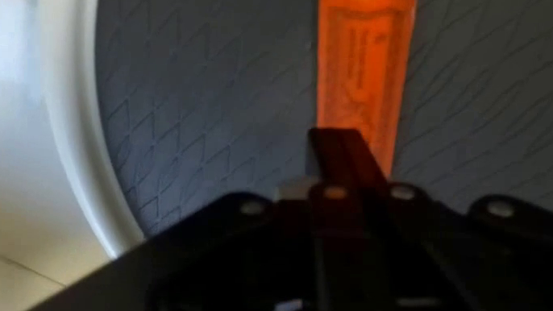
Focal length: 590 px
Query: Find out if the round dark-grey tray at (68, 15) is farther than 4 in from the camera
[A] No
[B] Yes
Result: B
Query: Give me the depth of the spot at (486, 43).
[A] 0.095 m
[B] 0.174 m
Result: B
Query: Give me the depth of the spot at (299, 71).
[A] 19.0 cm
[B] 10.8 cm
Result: A
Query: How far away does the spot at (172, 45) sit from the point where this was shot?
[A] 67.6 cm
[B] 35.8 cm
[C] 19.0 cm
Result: C
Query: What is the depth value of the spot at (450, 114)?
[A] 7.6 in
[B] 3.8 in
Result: A
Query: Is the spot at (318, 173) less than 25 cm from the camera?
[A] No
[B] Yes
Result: B
